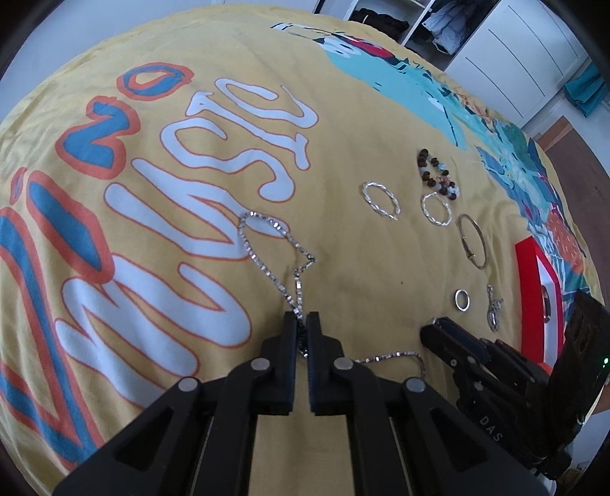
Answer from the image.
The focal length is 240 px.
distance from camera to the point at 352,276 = 15 centimetres
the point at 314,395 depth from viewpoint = 7 centimetres
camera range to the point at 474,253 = 21 centimetres
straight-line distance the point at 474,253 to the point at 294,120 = 24 centimetres
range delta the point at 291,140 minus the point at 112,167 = 7 centimetres
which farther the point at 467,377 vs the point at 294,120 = the point at 294,120
